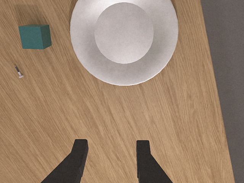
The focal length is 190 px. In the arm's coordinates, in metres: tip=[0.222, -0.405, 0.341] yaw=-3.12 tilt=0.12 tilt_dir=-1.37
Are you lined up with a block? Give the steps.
Block: pixel (35, 36)
Where the gripper would land: (125, 51)
Error right in the image ≈ -0.163 m
Error up in the image ≈ 0.034 m
Image right, in the arm's axes = (cos(yaw), sin(yaw)) = (cos(-3.12), sin(-3.12)) = (-1.000, -0.022)
Image up, in the arm's axes = (-sin(yaw), cos(yaw)) = (0.022, -1.000)
Move = error right · image right + error up · image up = -0.163 · (-1.000, -0.022) + 0.034 · (0.022, -1.000) = (0.164, -0.030) m
Target = tip + move = (0.222, -0.405) + (0.164, -0.030) = (0.386, -0.435) m
Distance to move = √(0.164² + (-0.030)²) = 0.167 m
Lined up (within 0.02 m)? 0.167 ≥ 0.02, so no
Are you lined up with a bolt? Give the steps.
Bolt: pixel (19, 72)
Where the gripper would land: (125, 51)
Error right in the image ≈ -0.231 m
Error up in the image ≈ -0.048 m
Image right, in the arm's axes = (cos(yaw), sin(yaw)) = (cos(-3.12), sin(-3.12)) = (-1.000, -0.022)
Image up, in the arm's axes = (-sin(yaw), cos(yaw)) = (0.022, -1.000)
Move = error right · image right + error up · image up = -0.231 · (-1.000, -0.022) + (-0.048) · (0.022, -1.000) = (0.230, 0.053) m
Target = tip + move = (0.222, -0.405) + (0.230, 0.053) = (0.452, -0.352) m
Distance to move = √(0.230² + 0.053²) = 0.236 m
Lined up (within 0.02 m)? 0.236 ≥ 0.02, so no
